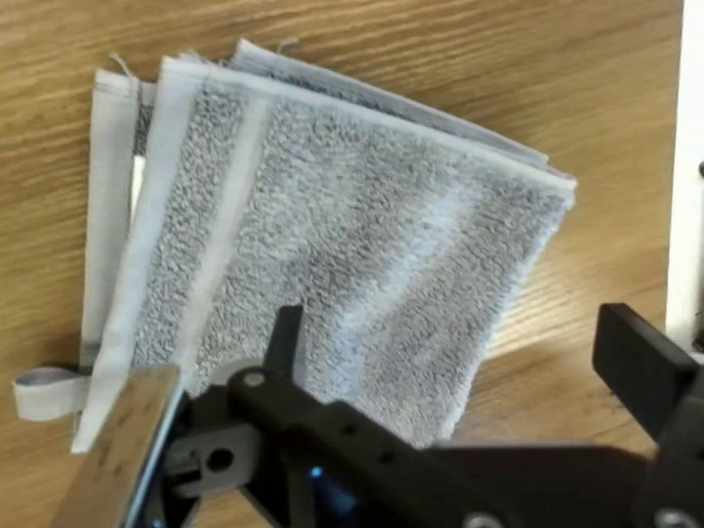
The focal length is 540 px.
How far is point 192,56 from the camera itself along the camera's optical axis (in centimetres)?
18.4

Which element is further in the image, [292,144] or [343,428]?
[292,144]

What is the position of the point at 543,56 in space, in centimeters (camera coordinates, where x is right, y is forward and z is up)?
(7.8, 21.6, 8.4)

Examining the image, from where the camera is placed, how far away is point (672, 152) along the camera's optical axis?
252 mm

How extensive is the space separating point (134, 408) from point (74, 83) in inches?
5.08

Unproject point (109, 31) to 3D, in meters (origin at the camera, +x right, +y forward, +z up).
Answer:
(-0.079, 0.178, 0.076)

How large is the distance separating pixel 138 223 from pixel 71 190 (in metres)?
0.03

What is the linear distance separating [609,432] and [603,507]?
289 millimetres

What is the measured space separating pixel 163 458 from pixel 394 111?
0.500ft

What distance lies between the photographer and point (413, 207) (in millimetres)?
219

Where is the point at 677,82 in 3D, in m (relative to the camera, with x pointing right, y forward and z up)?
(0.144, 0.236, 0.080)

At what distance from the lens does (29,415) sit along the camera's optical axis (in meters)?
0.23

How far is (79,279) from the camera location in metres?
0.21

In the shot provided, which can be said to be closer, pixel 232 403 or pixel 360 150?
pixel 232 403

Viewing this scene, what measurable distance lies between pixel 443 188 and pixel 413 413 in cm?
11.6

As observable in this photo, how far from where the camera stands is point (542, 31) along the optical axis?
212 mm

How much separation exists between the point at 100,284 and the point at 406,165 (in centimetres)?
12.9

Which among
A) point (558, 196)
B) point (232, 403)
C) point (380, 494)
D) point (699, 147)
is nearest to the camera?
point (380, 494)

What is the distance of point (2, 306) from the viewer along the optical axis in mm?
210

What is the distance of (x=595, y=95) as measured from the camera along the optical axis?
23.0cm

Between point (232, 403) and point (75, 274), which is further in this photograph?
point (75, 274)

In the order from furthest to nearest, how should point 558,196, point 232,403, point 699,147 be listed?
point 699,147 > point 558,196 > point 232,403

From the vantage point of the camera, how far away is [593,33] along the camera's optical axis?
0.711 ft
